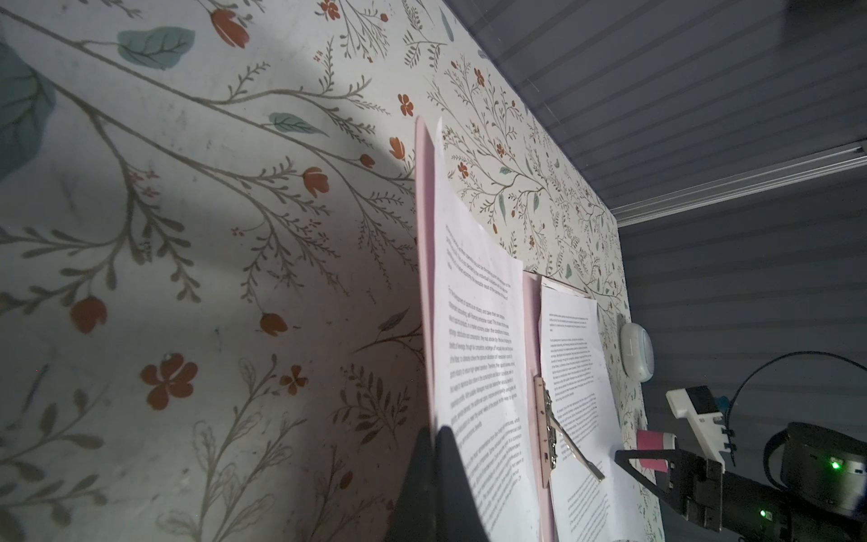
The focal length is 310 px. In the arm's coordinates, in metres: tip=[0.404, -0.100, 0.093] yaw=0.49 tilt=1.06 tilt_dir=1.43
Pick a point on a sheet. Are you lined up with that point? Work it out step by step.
Sheet: at (597, 514)
Spot straight below the gripper: (313, 424)
Error right in the image ≈ 0.356 m
Error up in the image ≈ -0.124 m
Image right, in the arm's axes = (cos(yaw), sin(yaw)) = (cos(0.49), sin(0.49)) = (0.882, 0.471)
Image up, in the arm's axes = (-sin(yaw), cos(yaw)) = (-0.471, 0.882)
Move = error right * image right + error up * image up = 0.356 * (0.882, 0.471) + (-0.124) * (-0.471, 0.882) = (0.372, 0.058) m
Target = tip + move = (0.404, -0.100) + (0.372, 0.058) = (0.776, -0.042) m
Distance to move = sqrt(0.372^2 + 0.058^2) = 0.376 m
Lined up (within 0.02 m)? 0.376 >= 0.02, so no
